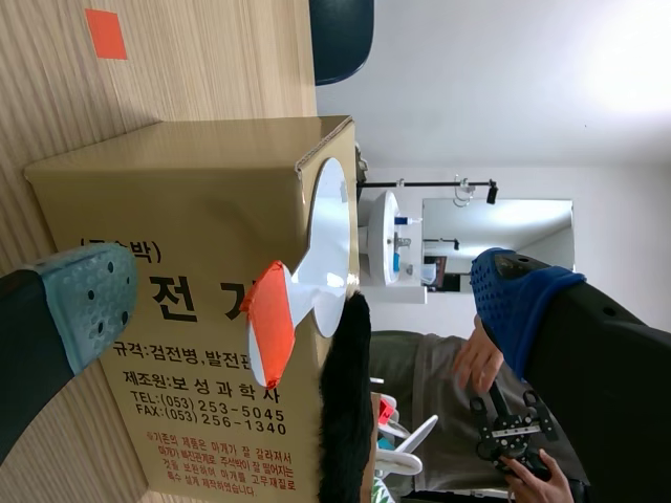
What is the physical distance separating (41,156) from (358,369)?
15.5 centimetres

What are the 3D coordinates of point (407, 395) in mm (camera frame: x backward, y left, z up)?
(-1062, -170, -381)

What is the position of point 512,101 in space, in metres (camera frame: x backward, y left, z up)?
(-1.822, -0.763, 0.665)

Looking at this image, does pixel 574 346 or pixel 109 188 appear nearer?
pixel 574 346

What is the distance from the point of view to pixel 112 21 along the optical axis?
0.601 feet

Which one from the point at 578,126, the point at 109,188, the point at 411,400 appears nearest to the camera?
the point at 109,188

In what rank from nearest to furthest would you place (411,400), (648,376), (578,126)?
(648,376), (411,400), (578,126)

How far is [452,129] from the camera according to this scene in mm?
2106

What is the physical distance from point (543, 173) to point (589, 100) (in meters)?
0.751

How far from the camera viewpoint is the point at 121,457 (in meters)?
0.197

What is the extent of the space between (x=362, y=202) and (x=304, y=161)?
2403 mm

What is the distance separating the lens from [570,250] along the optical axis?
243.0 centimetres

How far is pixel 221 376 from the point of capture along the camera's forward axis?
16.5 cm

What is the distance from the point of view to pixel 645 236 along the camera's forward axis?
233.5 cm

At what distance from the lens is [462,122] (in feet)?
6.649

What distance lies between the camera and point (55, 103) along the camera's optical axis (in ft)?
0.513

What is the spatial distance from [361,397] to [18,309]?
0.481ft

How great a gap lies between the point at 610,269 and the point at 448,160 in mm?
1137

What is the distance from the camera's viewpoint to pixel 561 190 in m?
2.453

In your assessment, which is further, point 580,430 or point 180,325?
point 180,325

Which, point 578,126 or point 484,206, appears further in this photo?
point 484,206

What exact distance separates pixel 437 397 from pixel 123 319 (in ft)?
3.322

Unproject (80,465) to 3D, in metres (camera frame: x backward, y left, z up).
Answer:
(-0.173, 0.112, -0.093)
